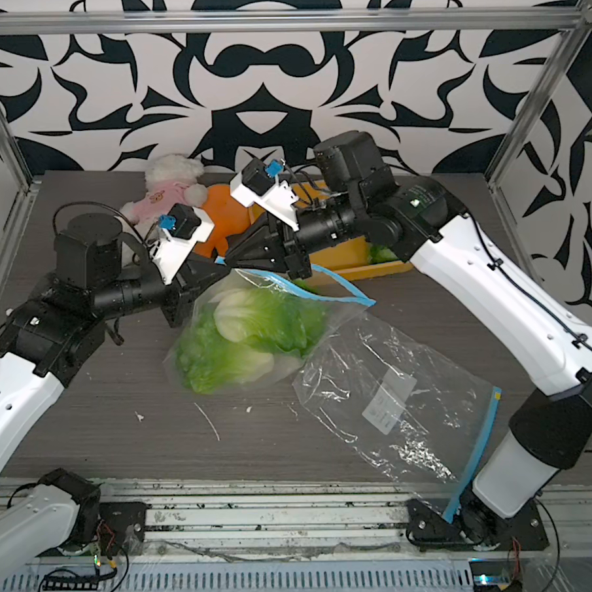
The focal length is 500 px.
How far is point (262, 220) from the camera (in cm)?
62.1
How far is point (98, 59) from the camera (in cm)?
102.3
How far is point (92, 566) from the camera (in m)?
0.699
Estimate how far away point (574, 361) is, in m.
0.439
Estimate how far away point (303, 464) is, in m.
0.820
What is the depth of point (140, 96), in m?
1.103
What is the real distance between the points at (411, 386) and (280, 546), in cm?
34.6
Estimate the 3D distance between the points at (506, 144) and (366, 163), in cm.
82.7
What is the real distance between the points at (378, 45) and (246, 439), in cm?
80.1
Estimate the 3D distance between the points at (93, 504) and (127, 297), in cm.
31.9
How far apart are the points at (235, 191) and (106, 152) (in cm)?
73.9
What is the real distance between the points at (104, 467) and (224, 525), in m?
0.214
